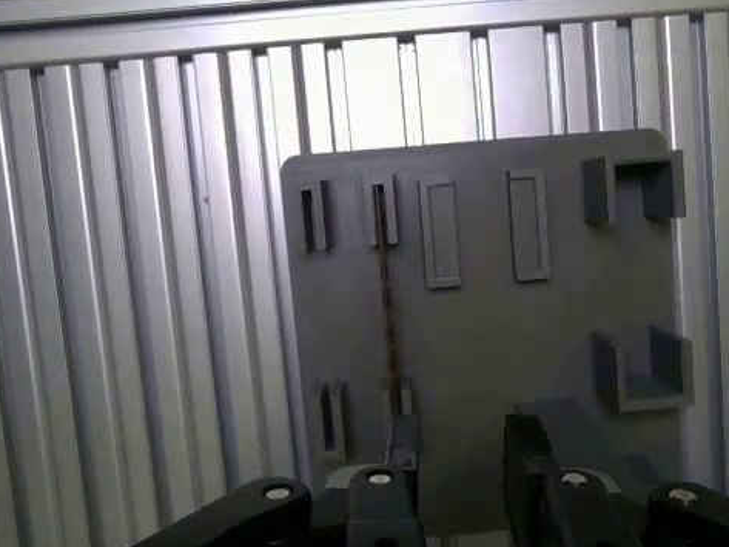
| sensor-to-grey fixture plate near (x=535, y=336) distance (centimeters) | 33 |
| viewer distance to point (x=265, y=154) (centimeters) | 33 |
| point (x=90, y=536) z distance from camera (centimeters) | 36 |
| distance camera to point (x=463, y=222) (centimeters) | 32 |
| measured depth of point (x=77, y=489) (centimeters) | 36 |
